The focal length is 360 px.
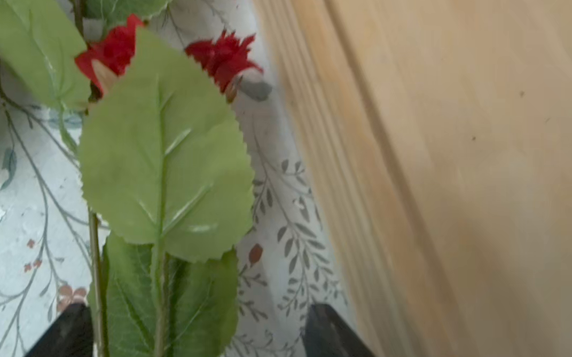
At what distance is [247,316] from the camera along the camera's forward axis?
0.624ft

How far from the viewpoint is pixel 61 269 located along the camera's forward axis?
16.6cm

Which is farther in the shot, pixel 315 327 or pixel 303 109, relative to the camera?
pixel 303 109

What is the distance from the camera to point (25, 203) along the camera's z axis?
0.16 m

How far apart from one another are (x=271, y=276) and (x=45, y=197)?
124 mm

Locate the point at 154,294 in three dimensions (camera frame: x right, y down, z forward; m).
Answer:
(-0.055, 0.045, 0.147)

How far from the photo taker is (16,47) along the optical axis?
0.431 ft

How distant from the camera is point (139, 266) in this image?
0.500 ft

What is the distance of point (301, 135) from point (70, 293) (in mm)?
146

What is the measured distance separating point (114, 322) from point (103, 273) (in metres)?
0.02

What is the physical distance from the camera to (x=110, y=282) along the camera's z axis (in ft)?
0.51

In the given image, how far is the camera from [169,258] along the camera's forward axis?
156 millimetres

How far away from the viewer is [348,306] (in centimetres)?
20.7

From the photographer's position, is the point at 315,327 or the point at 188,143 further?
the point at 188,143

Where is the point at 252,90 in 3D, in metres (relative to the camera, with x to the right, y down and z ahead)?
(-0.021, -0.049, 0.211)

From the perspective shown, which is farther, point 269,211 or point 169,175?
point 269,211

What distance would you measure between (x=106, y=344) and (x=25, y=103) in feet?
0.41

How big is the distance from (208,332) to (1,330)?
0.328 ft

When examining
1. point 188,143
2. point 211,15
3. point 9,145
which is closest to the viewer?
point 188,143

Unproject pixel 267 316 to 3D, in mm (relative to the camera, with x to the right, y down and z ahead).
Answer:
(-12, 63, 193)

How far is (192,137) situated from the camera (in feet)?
0.41

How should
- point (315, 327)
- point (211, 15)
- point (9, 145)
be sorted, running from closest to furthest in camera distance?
point (315, 327) → point (9, 145) → point (211, 15)

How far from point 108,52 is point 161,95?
32mm
